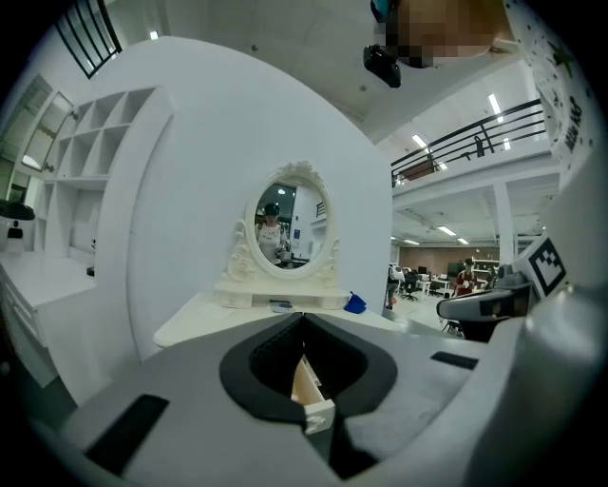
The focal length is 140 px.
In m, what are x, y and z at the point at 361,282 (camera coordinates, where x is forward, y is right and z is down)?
(1.005, 0.437, 0.291)

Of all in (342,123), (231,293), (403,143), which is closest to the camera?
(231,293)

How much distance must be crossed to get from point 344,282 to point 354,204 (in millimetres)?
558

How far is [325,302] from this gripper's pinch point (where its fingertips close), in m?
0.713

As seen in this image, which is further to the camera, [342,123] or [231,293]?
[342,123]

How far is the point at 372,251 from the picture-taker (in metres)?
1.058

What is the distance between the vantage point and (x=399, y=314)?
3.013 metres

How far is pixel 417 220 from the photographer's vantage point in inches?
146.20

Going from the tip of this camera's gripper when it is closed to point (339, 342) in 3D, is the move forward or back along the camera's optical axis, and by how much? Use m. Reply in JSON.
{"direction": "back", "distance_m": 0.043}

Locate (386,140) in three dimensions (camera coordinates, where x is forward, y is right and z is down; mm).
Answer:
(4333, 3189, -3971)

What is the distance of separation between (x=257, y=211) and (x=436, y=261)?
679.3cm

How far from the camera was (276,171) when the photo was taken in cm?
77.5

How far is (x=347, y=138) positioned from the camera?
101.5 centimetres

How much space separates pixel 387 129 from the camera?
3.794 metres

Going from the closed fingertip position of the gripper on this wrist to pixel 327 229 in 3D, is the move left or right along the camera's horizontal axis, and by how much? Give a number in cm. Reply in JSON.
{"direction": "right", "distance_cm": 15.1}

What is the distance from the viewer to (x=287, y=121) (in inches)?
32.84

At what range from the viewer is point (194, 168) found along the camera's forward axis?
654 millimetres

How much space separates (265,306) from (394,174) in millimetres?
4564

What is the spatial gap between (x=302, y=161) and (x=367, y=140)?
2.679ft

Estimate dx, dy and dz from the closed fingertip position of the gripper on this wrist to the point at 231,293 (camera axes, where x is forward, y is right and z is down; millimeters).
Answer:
(482, -331, 171)

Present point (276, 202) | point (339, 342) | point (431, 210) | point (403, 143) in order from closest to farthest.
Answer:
point (339, 342) < point (276, 202) < point (431, 210) < point (403, 143)

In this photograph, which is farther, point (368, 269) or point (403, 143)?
point (403, 143)

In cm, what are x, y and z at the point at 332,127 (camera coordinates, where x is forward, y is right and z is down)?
(96.6, 23.7, -94.1)

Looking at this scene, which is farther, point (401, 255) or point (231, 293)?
point (401, 255)

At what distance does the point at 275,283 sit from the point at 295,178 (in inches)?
25.17

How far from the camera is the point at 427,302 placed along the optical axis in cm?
391.3

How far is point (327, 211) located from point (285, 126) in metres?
0.675
